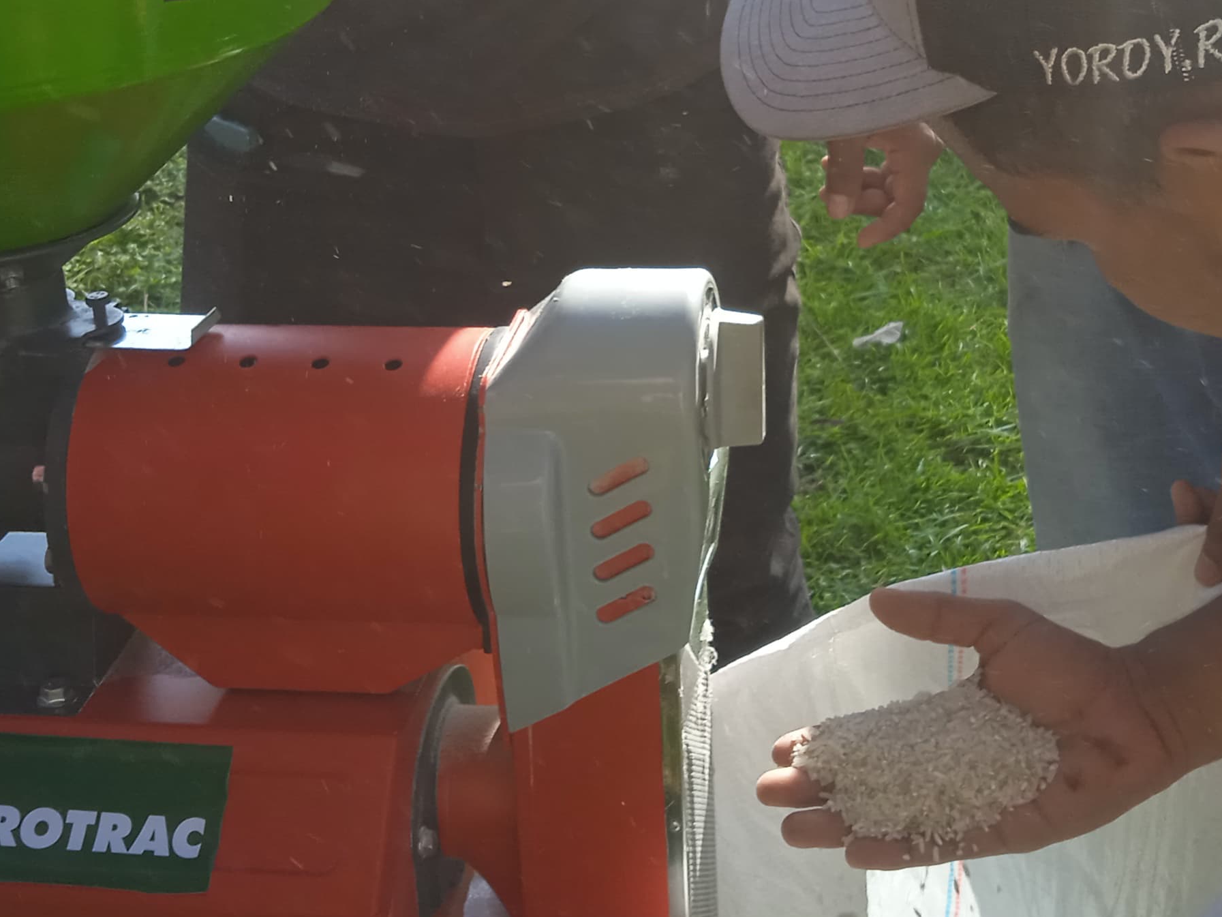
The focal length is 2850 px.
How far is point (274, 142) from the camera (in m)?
1.686
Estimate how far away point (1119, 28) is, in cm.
103.2
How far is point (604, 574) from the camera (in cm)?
107.0
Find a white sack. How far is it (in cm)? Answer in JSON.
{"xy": [1131, 870], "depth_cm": 142.3}
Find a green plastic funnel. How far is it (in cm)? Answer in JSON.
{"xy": [50, 4], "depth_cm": 101.7}
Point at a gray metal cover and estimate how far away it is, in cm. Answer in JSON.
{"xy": [592, 432], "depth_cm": 105.9}
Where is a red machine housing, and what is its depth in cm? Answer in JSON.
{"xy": [271, 669], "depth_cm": 114.3}
